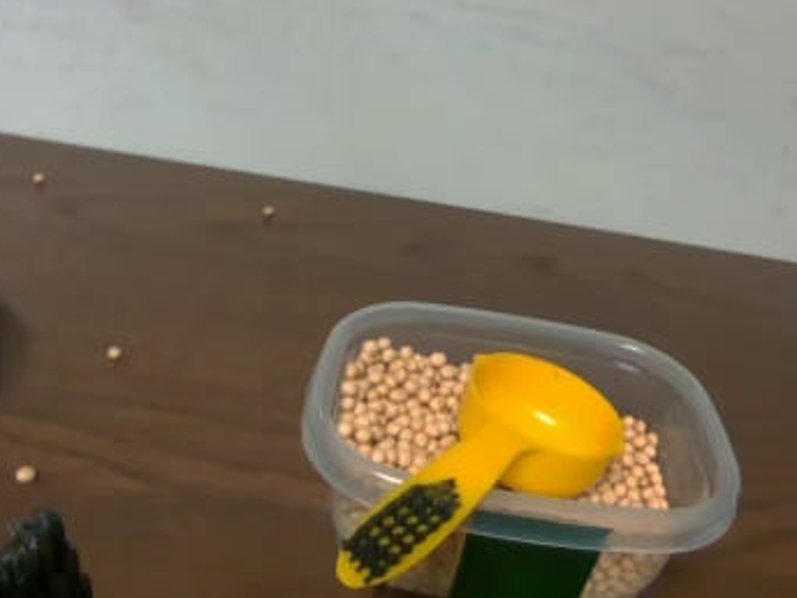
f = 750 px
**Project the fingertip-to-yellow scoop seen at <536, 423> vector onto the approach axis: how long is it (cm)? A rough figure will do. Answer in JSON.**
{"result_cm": 17}

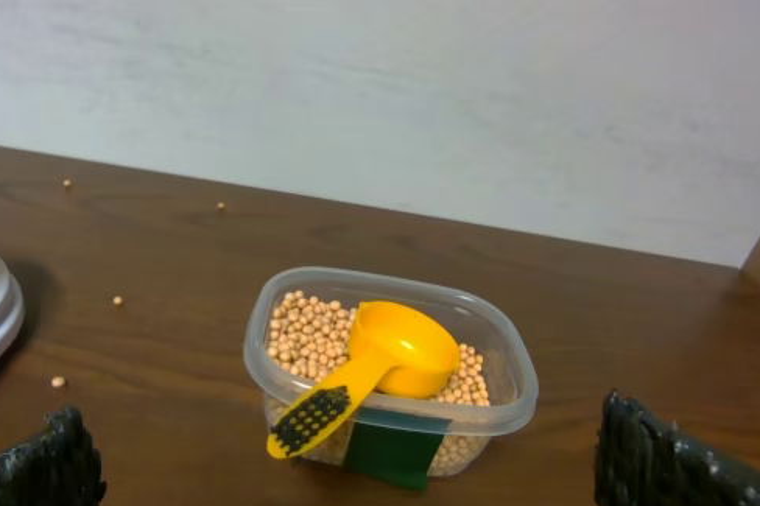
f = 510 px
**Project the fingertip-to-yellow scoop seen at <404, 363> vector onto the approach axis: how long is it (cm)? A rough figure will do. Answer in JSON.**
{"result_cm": 15}

